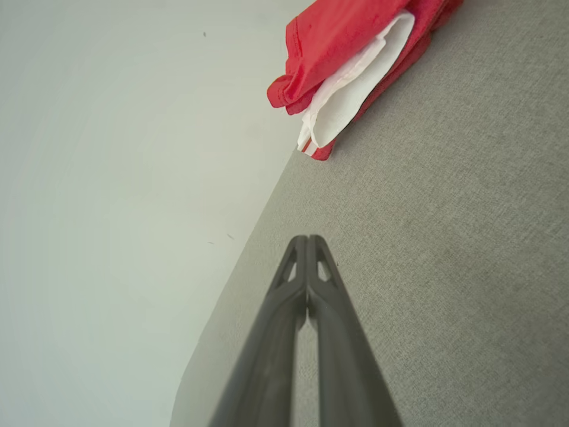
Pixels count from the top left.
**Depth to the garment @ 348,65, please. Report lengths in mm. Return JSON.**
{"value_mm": 245}

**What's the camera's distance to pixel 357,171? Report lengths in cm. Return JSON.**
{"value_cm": 28.1}

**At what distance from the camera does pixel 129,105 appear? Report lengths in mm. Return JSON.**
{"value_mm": 588}

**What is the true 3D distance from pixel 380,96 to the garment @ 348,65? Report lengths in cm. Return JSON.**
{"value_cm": 6.6}

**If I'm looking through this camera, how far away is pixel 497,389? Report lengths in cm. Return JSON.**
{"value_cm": 10.9}

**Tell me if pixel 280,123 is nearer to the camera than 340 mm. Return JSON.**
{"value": false}

